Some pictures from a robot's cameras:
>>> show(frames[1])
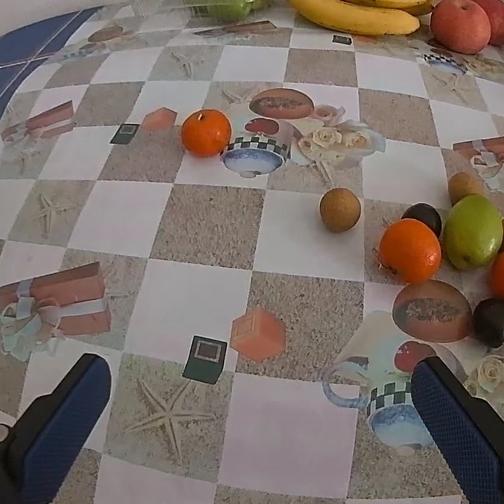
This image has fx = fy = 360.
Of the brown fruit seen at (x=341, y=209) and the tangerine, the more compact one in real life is the brown fruit.
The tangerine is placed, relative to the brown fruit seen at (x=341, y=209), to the left in this shot.
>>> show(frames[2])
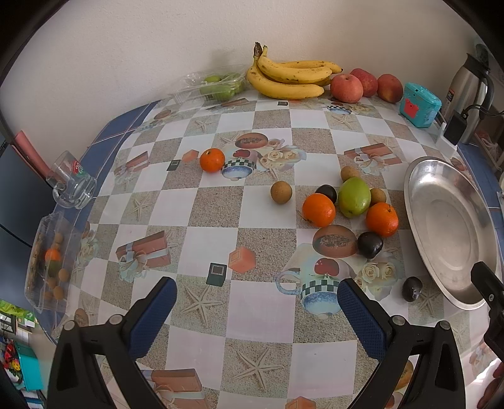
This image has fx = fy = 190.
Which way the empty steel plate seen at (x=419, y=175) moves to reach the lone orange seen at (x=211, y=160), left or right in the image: left.
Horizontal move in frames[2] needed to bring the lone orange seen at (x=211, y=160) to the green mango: right.
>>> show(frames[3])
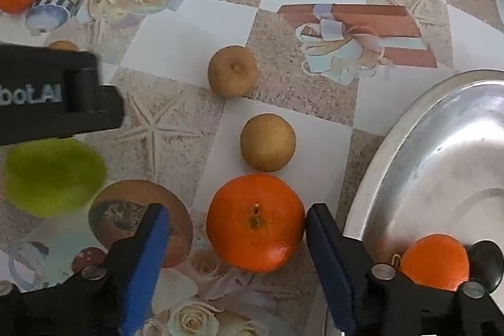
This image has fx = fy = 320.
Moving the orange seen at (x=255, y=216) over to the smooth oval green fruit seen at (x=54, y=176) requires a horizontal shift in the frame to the left.
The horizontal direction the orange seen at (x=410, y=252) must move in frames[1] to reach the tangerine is left.
